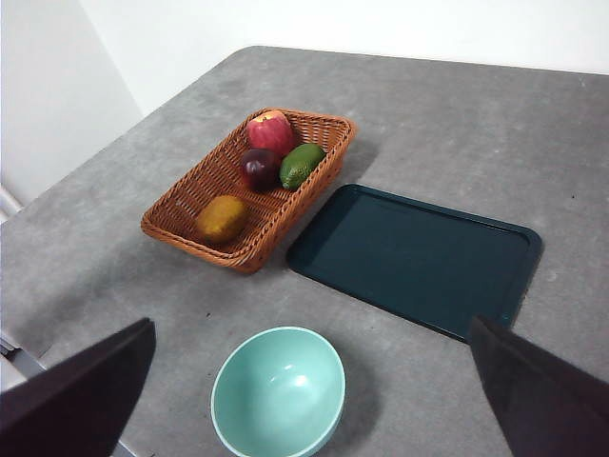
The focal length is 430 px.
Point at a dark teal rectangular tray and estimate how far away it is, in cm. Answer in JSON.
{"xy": [436, 266], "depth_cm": 49.0}
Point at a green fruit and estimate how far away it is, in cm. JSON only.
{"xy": [303, 159], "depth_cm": 58.9}
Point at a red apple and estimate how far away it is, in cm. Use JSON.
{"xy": [269, 130], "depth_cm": 63.5}
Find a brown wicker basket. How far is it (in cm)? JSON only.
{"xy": [265, 228], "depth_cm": 50.8}
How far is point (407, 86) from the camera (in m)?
0.771
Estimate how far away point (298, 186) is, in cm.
59.4
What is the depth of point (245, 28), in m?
1.023
